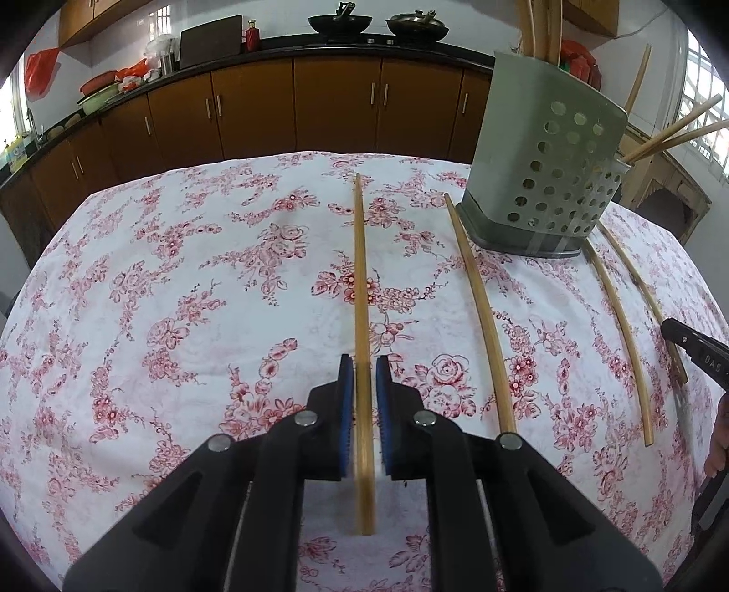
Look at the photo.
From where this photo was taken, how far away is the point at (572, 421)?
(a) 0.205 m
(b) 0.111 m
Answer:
b
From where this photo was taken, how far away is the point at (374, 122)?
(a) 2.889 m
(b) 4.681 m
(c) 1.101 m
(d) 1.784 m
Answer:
c
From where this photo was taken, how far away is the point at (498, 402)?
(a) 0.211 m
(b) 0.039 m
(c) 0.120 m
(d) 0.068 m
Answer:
c
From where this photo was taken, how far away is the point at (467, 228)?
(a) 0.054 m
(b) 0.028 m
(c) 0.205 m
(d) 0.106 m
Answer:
c
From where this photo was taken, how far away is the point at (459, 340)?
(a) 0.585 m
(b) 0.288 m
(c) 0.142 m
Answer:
c
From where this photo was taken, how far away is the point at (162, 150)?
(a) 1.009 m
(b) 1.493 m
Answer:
a
